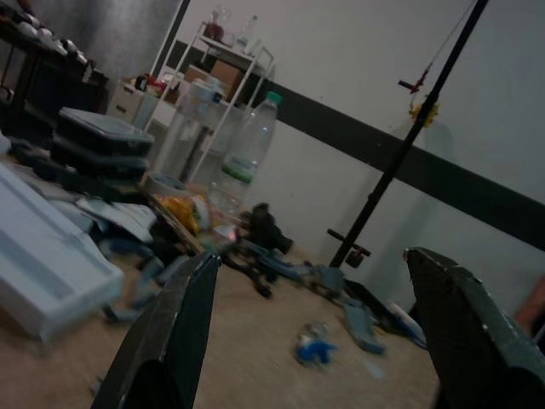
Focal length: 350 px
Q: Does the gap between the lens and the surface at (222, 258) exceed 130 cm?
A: No.
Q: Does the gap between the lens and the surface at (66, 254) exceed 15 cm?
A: Yes.
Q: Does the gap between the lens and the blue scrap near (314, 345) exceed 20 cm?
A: Yes.
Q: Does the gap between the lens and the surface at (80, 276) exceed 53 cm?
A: No.
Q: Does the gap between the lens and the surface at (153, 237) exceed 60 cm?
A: No.
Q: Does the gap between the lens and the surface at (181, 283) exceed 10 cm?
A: No.
